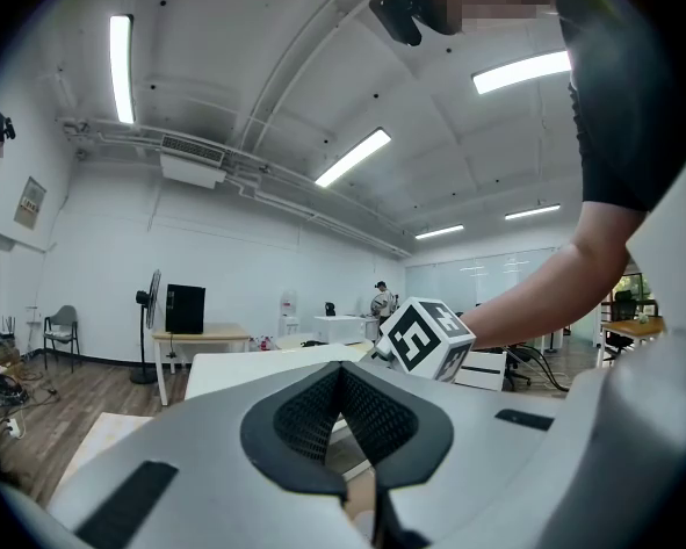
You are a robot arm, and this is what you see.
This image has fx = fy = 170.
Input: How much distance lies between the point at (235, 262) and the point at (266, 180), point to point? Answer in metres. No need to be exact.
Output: 1.6
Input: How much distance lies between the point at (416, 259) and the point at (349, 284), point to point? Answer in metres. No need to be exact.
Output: 2.6
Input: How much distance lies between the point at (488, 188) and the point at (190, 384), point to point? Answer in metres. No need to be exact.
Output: 5.0
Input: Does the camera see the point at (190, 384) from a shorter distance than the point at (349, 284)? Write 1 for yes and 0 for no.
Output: 1
